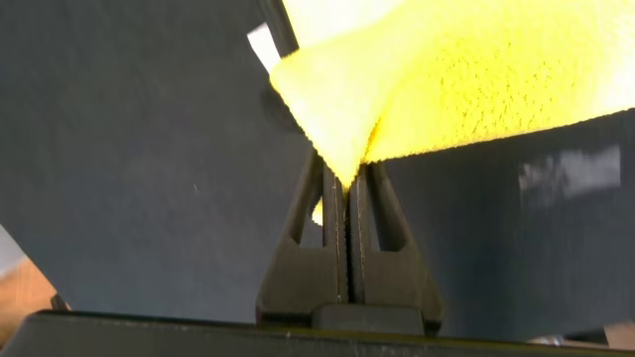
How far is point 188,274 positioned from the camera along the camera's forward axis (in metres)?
0.269

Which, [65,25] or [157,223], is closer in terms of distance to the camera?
[65,25]

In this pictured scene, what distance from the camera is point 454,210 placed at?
0.727 feet

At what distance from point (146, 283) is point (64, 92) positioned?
16.3cm

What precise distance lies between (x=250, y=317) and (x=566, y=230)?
0.253m

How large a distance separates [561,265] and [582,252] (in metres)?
0.016

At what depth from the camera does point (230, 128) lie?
217mm

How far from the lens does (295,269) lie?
85mm

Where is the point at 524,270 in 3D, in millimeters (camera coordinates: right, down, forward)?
(156, 68, 233)

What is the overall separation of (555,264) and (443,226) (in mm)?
87

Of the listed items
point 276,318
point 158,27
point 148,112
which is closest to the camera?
point 276,318

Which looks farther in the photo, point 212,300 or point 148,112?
point 212,300

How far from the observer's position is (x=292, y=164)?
0.730 ft

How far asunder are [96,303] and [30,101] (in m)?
0.184

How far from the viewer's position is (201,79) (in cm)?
20.7

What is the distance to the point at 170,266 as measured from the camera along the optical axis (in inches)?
10.53

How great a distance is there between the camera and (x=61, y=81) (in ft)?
0.718

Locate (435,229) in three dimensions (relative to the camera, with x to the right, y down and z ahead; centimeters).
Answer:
(8.9, 3.8, 22.9)

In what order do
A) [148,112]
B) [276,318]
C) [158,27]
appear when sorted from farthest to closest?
1. [148,112]
2. [158,27]
3. [276,318]

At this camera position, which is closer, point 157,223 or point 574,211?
point 574,211

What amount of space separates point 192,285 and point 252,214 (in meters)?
0.092

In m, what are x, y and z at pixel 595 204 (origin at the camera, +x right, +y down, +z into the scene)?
(0.187, 0.018, 0.209)

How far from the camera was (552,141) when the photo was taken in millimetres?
197
